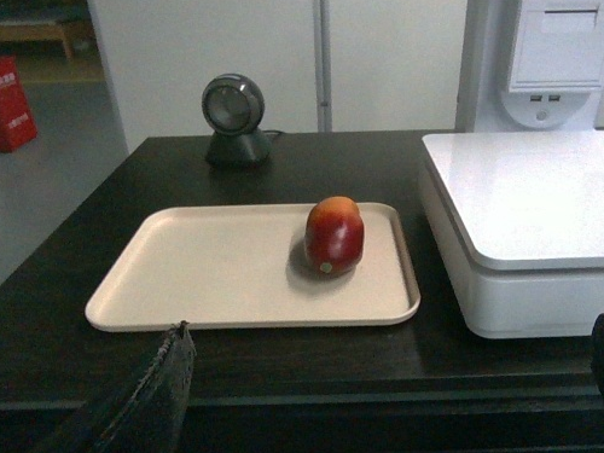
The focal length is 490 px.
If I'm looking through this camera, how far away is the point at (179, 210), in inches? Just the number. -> 24.3
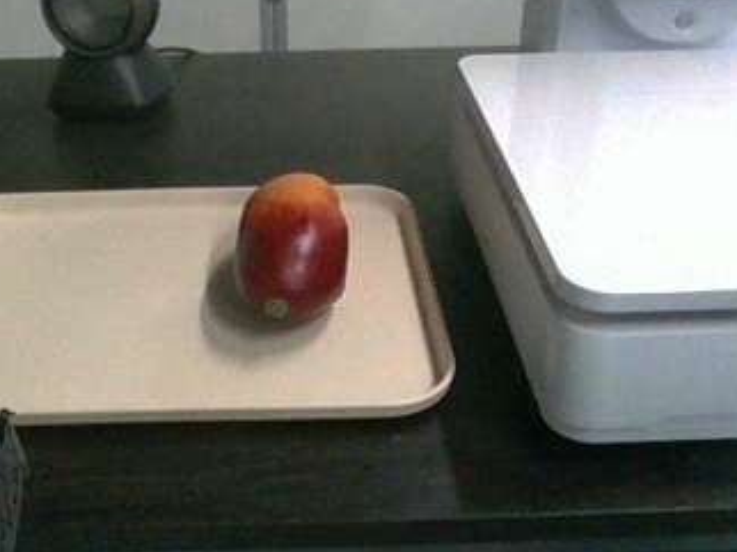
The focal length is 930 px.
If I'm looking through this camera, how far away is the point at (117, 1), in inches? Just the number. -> 27.4
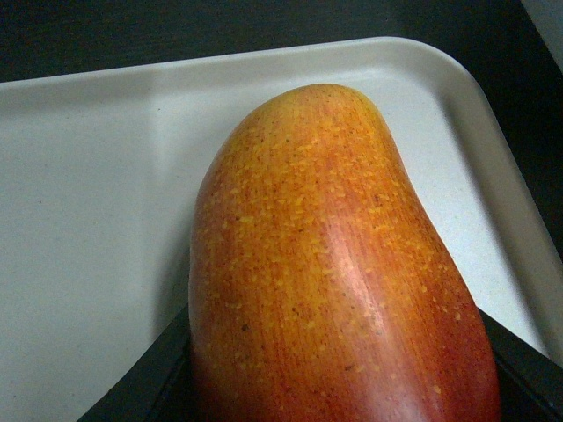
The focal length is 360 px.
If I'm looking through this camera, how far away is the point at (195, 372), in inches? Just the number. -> 2.7
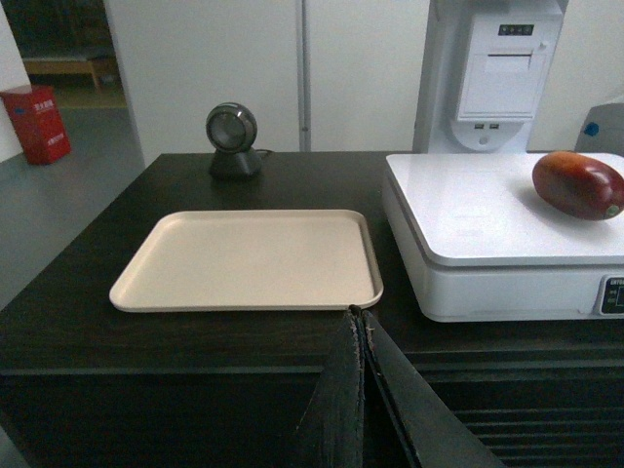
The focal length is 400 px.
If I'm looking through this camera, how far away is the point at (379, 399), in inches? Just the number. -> 3.1
